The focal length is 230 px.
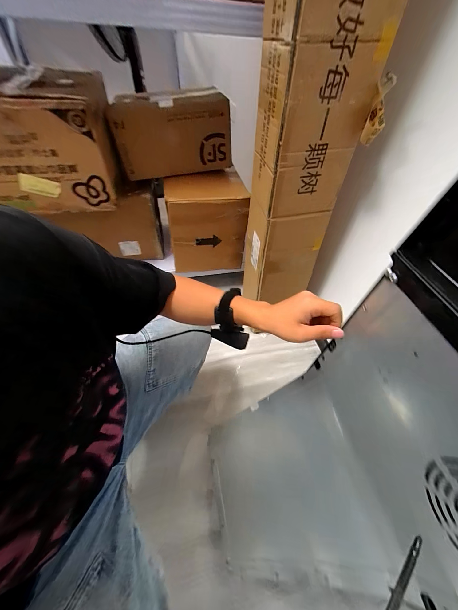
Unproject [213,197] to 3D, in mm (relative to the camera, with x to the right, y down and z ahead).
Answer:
(-54, -380, 811)

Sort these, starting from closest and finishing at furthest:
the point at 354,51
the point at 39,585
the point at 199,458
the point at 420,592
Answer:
the point at 420,592 < the point at 39,585 < the point at 354,51 < the point at 199,458

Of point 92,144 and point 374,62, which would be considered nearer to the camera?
point 374,62

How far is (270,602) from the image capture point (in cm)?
55.0

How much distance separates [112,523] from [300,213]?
2.573ft

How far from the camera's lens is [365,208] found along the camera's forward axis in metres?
0.789

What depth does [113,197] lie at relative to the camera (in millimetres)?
767

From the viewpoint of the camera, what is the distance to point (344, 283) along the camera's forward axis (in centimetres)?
99.1

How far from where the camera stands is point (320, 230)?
27.45 inches

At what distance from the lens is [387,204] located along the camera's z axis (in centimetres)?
74.4

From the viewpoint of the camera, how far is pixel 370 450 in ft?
2.238

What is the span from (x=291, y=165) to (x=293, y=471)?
0.878m

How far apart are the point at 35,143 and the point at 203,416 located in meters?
0.959

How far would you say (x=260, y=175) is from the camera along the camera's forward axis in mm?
664

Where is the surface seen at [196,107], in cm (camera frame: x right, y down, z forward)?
(-11.4, -70.0, 81.6)

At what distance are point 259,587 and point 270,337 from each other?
2.411 feet

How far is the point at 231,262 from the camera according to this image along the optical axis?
1051 mm

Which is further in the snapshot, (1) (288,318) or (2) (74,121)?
(2) (74,121)

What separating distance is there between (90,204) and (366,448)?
116.0 cm

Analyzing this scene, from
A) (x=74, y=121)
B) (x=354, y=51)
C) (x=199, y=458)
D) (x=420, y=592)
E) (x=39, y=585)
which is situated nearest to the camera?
(x=420, y=592)

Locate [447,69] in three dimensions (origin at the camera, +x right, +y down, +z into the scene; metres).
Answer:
(0.479, -0.517, 0.505)

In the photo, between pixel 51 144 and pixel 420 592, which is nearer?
pixel 420 592

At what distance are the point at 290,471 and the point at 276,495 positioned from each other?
0.077 m
